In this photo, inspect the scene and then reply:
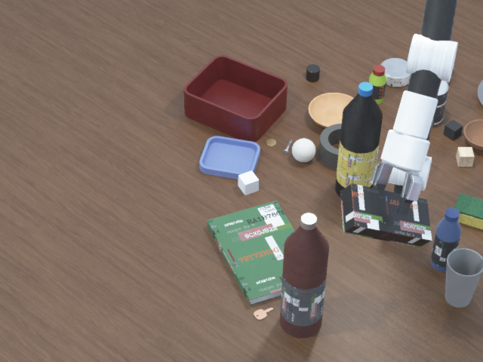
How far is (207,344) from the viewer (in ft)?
7.76

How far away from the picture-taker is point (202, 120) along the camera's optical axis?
284.3 centimetres

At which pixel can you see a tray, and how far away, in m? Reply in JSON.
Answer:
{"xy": [229, 157], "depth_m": 2.763}

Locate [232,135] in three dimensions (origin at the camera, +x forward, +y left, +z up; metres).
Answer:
(2.817, 0.023, 0.112)

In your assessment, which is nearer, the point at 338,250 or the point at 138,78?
the point at 338,250

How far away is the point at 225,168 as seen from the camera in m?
2.73

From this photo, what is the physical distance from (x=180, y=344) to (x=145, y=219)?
0.37 meters

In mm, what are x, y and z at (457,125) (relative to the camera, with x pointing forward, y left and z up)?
(2814, -527, 135)

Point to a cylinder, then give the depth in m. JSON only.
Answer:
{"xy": [312, 73], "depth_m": 2.952}

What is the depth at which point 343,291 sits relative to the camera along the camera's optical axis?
8.110 ft

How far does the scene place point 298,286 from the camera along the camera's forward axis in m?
2.27

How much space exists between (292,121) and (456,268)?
2.064 ft

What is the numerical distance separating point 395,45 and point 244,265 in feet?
2.96

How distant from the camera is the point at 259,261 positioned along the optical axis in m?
2.50

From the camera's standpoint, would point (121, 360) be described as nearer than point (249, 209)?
Yes

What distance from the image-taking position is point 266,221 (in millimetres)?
2591

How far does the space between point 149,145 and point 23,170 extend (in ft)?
1.00

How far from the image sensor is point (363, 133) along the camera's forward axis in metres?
2.51

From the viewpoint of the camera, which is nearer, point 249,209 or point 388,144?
point 388,144
